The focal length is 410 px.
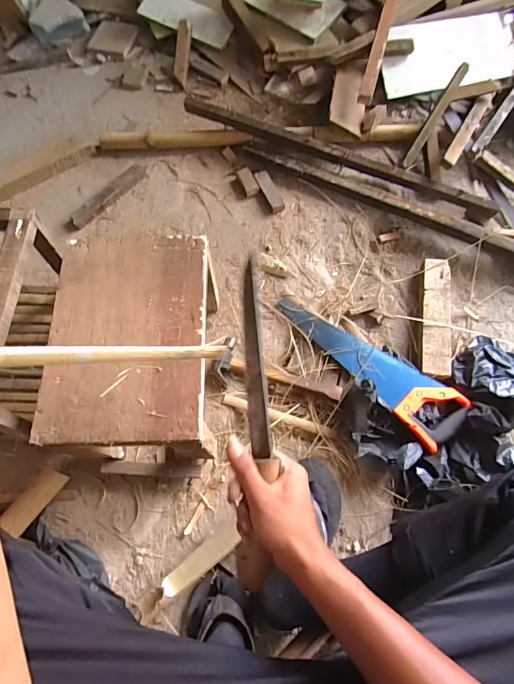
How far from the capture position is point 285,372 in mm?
788

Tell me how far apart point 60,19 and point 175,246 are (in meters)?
0.989

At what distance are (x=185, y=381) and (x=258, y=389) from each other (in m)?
0.150

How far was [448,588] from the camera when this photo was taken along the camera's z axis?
438mm

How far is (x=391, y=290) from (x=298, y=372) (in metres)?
0.290

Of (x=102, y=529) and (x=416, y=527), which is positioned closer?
(x=416, y=527)

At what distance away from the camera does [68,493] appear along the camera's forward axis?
0.704 meters

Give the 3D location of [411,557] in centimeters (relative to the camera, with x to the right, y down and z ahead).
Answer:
(20.0, 27.9, 52.9)

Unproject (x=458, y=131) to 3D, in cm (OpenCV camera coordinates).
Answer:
(46.7, -48.9, 94.8)

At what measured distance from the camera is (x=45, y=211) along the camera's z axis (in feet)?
3.110

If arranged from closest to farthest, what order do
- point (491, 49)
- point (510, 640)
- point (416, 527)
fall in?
point (510, 640), point (416, 527), point (491, 49)

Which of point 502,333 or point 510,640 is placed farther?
point 502,333

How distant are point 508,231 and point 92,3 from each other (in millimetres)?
1303

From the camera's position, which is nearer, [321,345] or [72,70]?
[321,345]

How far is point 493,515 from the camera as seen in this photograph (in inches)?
19.87

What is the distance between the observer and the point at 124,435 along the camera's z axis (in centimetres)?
54.0

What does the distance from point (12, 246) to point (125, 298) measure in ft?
0.581

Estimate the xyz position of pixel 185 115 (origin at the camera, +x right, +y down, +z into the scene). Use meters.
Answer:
(-0.186, -0.590, 1.062)

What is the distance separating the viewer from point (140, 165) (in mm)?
989

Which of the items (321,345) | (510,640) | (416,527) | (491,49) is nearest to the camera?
(510,640)

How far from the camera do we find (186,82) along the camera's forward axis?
1.101 meters

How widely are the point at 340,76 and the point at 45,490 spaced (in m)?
1.096

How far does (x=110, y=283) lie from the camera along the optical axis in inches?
24.35
